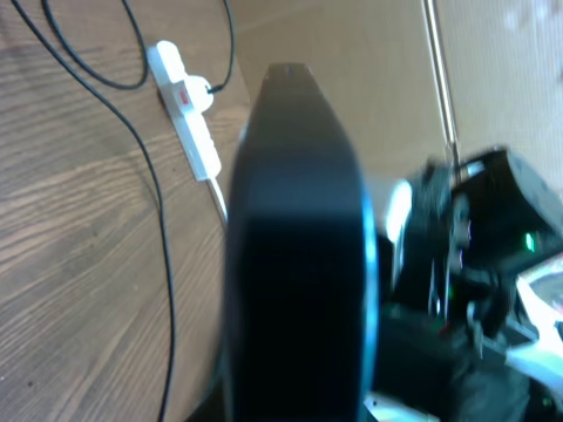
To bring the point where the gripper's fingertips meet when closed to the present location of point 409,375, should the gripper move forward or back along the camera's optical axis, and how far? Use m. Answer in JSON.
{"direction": "forward", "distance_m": 0.071}

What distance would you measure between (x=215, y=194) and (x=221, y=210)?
30 millimetres

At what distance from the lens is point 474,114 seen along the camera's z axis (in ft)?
2.839

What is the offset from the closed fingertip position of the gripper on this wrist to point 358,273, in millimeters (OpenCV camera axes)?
(8, -27, -53)

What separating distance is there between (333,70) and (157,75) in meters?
0.472

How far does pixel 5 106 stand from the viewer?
1.048 feet

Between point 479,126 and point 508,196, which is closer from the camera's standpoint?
point 508,196

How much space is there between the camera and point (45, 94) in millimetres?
360

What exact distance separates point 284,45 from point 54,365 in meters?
0.788

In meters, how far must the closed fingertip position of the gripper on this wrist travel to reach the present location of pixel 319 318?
0.057

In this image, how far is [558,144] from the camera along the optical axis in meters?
0.855

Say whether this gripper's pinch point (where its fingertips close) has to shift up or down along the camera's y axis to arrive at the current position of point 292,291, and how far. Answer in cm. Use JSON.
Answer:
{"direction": "up", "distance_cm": 2.5}

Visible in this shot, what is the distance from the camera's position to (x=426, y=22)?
0.814m

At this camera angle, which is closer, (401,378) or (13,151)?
(401,378)

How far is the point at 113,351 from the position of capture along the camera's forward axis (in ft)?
1.221

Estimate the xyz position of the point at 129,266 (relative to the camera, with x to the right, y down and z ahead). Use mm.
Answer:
(-166, 61, 419)

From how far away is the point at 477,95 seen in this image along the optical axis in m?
0.849

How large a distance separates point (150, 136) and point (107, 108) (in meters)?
0.075

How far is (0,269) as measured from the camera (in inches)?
11.36

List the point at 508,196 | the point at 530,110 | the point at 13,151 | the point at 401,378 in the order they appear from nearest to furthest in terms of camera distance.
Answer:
the point at 401,378 < the point at 508,196 < the point at 13,151 < the point at 530,110

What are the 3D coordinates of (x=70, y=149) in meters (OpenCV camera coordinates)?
(-0.207, -0.061, 0.376)

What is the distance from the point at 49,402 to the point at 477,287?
12.91 inches

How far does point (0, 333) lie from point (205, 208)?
350mm

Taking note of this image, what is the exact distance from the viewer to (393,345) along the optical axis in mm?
170

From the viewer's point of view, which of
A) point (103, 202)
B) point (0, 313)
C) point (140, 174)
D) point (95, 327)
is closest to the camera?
point (0, 313)

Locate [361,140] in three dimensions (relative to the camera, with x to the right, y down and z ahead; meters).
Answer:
(0.197, -0.173, 0.930)

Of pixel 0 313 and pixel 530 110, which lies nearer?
pixel 0 313
